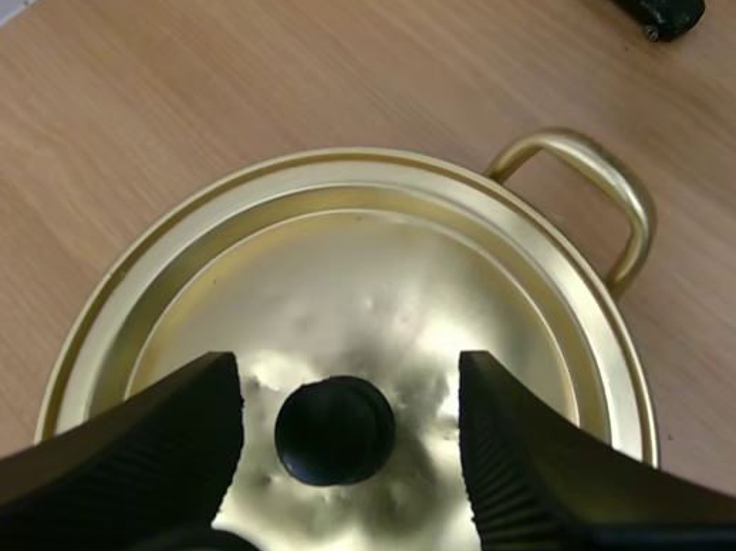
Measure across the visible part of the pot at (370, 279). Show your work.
Actual size ≈ 16.4 cm
Edges: (59, 358), (636, 351)
Size in the image = √((636 − 59)² + (358 − 351)²) = 577 px
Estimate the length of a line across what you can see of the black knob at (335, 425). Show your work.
Actual size ≈ 2.4 cm
Edges: (335, 377), (335, 484)
Size in the image = 484 − 377 = 107 px
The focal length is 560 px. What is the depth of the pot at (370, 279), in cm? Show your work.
Distance = focal length × actual size ÷ size in the image = 560 × 16.4 ÷ 577 = 15.9 cm
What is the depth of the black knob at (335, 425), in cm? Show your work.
Distance = focal length × actual size ÷ size in the image = 560 × 2.4 ÷ 107 = 12.6 cm
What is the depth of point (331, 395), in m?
0.13
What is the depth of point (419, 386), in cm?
15.5
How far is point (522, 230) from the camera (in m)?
0.17
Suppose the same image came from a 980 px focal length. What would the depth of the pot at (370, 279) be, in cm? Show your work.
Distance = focal length × actual size ÷ size in the image = 980 × 16.4 ÷ 577 = 27.9 cm
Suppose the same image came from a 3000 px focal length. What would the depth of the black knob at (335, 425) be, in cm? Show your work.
Distance = focal length × actual size ÷ size in the image = 3000 × 2.4 ÷ 107 = 67.3 cm
